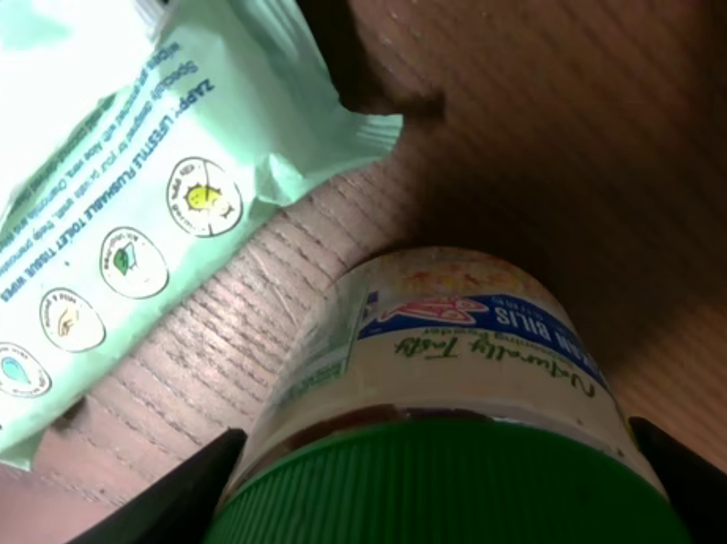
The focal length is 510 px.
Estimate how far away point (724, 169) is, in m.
0.107
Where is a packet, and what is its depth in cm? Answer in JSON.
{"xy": [208, 144], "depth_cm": 7.6}
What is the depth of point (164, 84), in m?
0.074
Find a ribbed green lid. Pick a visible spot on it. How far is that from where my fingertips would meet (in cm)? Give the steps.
Where the fingertips would meet: at (426, 469), depth ≈ 9.5 cm
Ribbed green lid: at (443, 491), depth ≈ 5.6 cm
Ahead = object depth - fingertip depth = 5.6 - 9.5 = -3.9 cm
Right of the fingertips ≈ 0.2 cm
Down from the fingertips ≈ -1.2 cm
Total distance = sqrt(ahead^2 + right^2 + down^2) = sqrt((-3.9)^2 + 0.2^2 + (-1.2)^2) = 4.1 cm
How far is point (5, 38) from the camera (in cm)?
7.4
